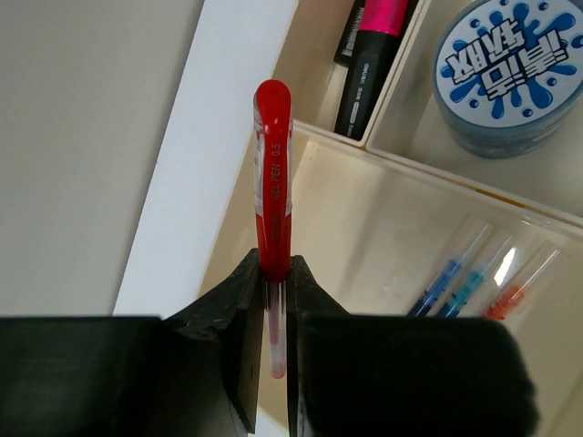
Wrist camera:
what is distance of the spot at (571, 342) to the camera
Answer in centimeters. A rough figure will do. Close to 20 centimeters.
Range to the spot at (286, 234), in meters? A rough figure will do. 0.11 meters.
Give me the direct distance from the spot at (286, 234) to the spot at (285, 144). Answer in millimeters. Close to 32 millimeters.
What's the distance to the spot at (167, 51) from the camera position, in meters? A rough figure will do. 0.33 meters or so.
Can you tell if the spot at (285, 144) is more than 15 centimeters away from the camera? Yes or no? No.
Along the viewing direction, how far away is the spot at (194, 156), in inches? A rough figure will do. Roughly 13 inches.
